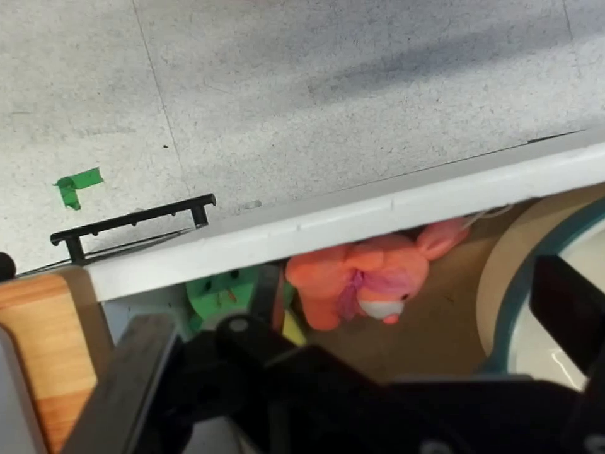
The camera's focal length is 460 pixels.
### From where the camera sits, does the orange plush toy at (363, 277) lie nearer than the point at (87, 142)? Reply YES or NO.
YES

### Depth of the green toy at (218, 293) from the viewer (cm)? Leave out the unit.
21.2

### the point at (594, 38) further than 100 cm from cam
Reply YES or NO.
NO

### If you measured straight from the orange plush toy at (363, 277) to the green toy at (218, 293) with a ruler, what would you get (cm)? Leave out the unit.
6.6

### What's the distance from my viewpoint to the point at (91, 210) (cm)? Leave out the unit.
80.4

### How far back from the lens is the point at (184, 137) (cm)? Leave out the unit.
76.5

